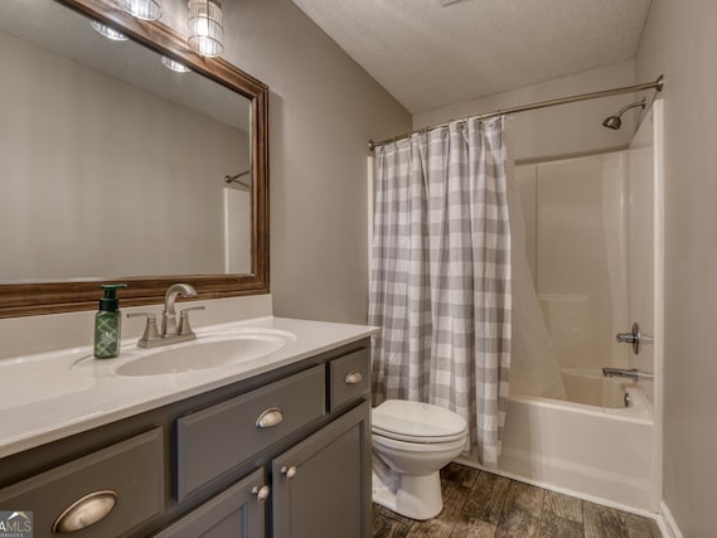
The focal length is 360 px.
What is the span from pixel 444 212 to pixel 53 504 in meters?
1.80

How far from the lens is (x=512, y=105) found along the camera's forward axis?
2514 millimetres

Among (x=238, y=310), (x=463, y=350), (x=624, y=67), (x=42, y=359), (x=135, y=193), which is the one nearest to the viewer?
(x=42, y=359)

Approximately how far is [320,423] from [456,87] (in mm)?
2361

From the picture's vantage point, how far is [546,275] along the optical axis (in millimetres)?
2571

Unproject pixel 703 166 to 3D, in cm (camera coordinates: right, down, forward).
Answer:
(110, -32, 115)

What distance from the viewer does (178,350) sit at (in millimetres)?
1033

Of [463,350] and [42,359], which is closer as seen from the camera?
[42,359]

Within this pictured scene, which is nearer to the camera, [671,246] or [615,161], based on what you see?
[671,246]

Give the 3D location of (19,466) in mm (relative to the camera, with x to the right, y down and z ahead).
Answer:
(-450, 263, 472)

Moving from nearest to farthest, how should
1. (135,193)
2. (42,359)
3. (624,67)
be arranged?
(42,359)
(135,193)
(624,67)

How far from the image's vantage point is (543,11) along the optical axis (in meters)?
1.75

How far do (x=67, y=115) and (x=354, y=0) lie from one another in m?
1.36

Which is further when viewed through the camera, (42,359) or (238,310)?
(238,310)

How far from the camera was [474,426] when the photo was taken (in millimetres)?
1882

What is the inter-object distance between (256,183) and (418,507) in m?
1.57

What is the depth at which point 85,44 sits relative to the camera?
39.3 inches

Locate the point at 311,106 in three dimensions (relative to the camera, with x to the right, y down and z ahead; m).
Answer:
(-0.24, -0.83, 1.82)

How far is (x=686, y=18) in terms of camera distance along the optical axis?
1.28 meters

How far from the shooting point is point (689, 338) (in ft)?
4.18

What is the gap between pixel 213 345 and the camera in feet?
3.70

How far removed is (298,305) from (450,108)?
1.98 m

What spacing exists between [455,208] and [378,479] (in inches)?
56.2
